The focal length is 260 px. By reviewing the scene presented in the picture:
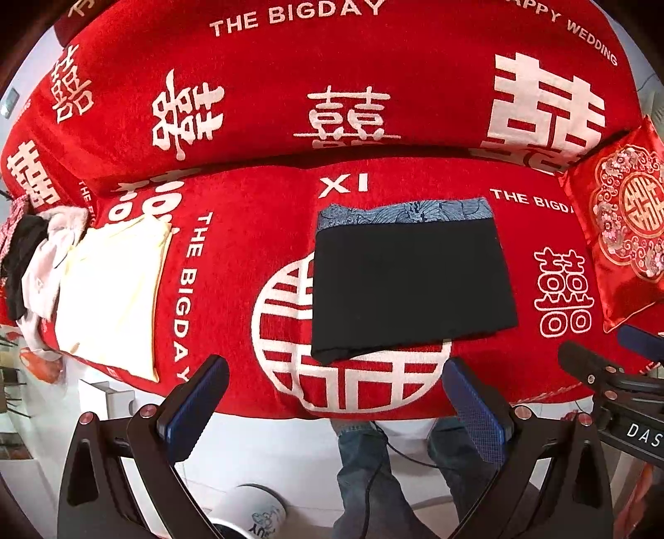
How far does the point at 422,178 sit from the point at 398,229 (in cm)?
19.6

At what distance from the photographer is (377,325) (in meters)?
0.306

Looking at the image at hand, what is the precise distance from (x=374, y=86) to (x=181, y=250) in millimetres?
479

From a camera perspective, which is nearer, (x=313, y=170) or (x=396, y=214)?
(x=396, y=214)

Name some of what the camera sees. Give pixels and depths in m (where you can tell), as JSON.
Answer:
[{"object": "black pants", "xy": [409, 285], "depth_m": 0.315}, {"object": "folded cream garment", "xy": [111, 290]}, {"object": "blue patterned waistband", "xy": [407, 211], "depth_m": 0.346}, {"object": "red sofa seat", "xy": [233, 257], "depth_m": 0.430}]

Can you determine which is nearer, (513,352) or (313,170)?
(513,352)

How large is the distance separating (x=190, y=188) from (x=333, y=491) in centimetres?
101.3

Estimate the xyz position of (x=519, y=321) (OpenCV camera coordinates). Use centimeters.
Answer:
(31.1, 6.4, 34.5)

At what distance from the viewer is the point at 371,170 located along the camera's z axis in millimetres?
476

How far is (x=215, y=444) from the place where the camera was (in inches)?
28.93

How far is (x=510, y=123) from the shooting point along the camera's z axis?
0.357 meters

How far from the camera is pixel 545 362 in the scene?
322 mm

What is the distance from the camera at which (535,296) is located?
1.151ft

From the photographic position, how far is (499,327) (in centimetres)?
28.0

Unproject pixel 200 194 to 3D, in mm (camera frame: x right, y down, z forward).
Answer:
(-300, -197, 493)

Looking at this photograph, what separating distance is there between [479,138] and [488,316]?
14.64 inches

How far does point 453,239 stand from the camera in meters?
0.322
